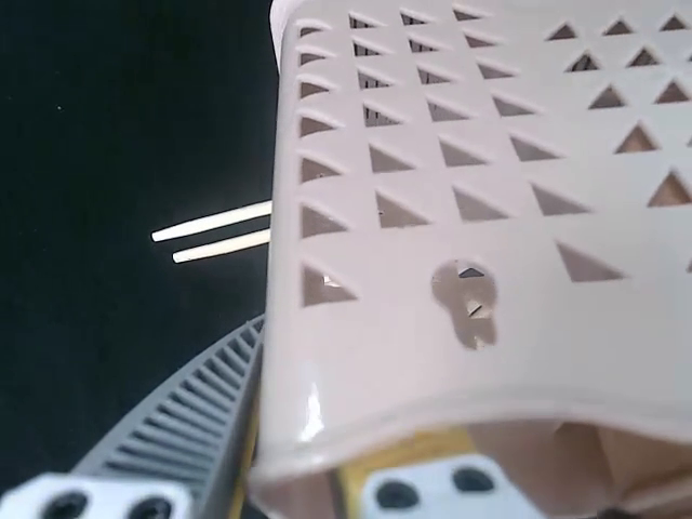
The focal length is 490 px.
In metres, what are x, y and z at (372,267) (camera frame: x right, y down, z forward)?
(0.008, 0.003, 0.099)

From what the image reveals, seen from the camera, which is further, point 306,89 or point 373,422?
point 306,89

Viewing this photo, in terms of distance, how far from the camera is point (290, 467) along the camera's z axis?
81mm

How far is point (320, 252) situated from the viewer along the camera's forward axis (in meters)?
0.10

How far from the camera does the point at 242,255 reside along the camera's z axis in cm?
23.3

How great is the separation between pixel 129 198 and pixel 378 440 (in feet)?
0.59

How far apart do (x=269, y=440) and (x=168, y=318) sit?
16.5 centimetres

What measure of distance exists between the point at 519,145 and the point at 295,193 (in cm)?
5.3

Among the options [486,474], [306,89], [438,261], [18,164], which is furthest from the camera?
[18,164]

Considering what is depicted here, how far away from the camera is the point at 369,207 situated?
0.11 meters

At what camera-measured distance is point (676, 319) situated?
0.09m

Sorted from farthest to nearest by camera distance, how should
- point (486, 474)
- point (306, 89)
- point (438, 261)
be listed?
point (306, 89)
point (438, 261)
point (486, 474)

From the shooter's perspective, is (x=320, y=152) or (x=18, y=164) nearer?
(x=320, y=152)

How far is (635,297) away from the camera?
8.8 cm

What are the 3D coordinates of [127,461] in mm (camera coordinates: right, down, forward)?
(-35, 35, 83)

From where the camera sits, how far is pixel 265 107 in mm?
214

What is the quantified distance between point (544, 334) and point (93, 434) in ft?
0.81

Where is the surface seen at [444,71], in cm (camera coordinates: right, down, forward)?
(3.0, -4.8, 13.2)

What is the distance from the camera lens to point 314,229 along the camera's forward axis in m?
0.11

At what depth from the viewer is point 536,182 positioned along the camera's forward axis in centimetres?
10.8

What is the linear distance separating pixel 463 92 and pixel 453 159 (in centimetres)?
2.3

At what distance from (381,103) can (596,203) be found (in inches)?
2.25

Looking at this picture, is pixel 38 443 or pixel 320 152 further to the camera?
pixel 38 443
